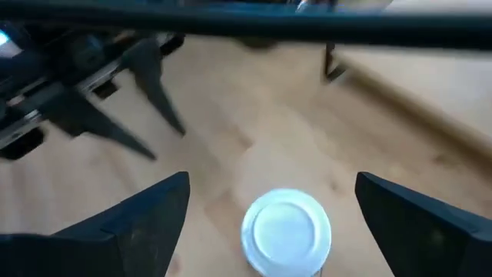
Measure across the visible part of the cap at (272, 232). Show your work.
Physical span ≈ 4.6 cm
Opposite edges: (241, 232), (331, 232)
Span in pixels = 331 - 241 = 90 px
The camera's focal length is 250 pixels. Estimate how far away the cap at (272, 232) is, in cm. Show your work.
Depth = focal length × physical span / span in pixels = 250 × 4.6 / 90 = 12.8 cm
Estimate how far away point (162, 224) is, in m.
0.081
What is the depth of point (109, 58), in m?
0.190
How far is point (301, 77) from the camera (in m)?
0.317
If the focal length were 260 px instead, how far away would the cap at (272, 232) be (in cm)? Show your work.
Depth = focal length × physical span / span in pixels = 260 × 4.6 / 90 = 13.3 cm
